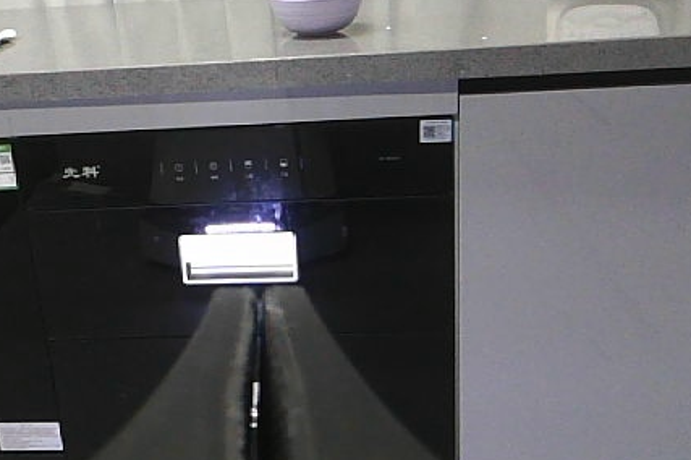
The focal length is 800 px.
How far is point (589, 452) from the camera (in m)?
1.160
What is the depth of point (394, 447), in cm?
8.0
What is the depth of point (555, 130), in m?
1.006
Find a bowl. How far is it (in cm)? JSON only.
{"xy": [314, 10], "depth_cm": 108.1}
